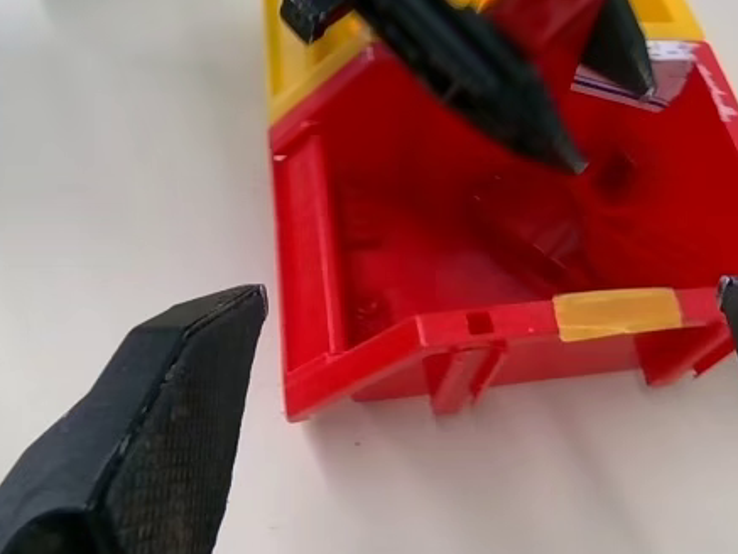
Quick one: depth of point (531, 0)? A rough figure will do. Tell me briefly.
174 millimetres, roughly.

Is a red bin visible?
yes

